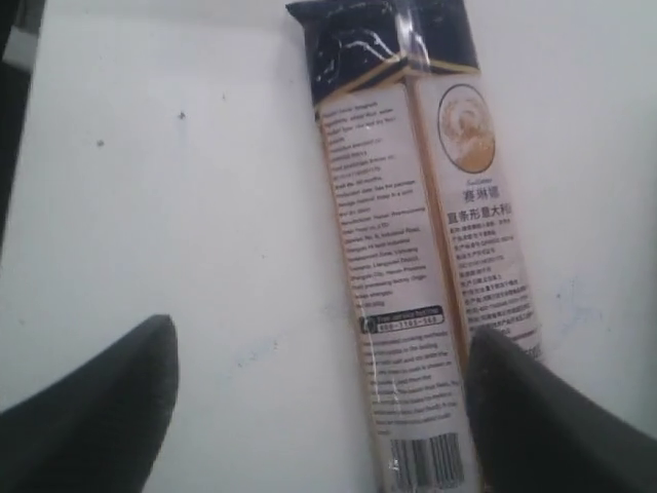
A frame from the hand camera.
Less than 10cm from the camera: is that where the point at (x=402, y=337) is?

No

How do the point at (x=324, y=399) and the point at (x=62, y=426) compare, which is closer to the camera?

The point at (x=62, y=426)

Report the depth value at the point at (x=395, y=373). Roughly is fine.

23cm

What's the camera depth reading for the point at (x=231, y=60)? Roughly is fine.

26cm

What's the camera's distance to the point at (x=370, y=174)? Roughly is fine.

24cm

